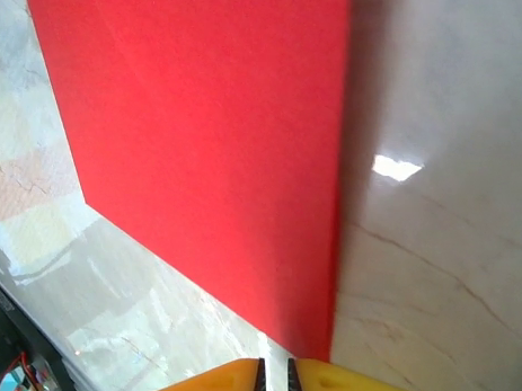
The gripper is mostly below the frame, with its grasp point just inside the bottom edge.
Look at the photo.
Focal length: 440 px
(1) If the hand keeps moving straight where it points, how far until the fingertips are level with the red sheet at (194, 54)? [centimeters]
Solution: 0.8 centimetres
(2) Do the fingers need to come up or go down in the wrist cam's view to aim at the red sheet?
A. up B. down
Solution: A
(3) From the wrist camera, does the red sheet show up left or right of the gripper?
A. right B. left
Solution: B
